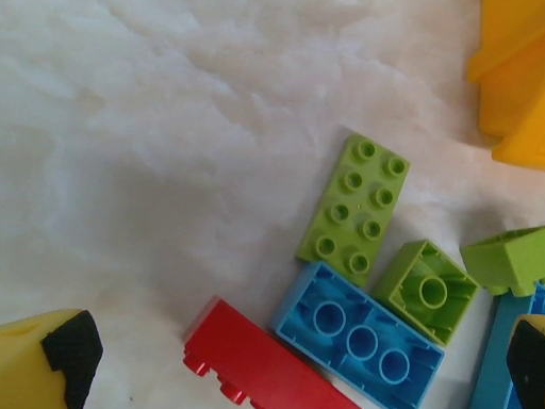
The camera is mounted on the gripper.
Q: Working left-to-right across the frame, which of the red brick at pixel (x=268, y=385) and the blue brick at pixel (x=359, y=342) gets handled last, the red brick at pixel (x=268, y=385) or the blue brick at pixel (x=359, y=342)?
A: the blue brick
Q: Reading the image line by line, starting at the top like a page of text, which of the lime brick at pixel (x=353, y=209) or the blue brick at pixel (x=359, y=342) comes later?
A: the blue brick
Q: Scanning this image left to right, as in English, would you reach the blue brick at pixel (x=359, y=342) after or before the centre?
A: after
Q: If you edit the photo so the lime brick at pixel (x=353, y=209) and the red brick at pixel (x=268, y=385) trade places, would the red brick at pixel (x=268, y=385) then be on the right or left of the lime brick at pixel (x=353, y=209)?
A: right
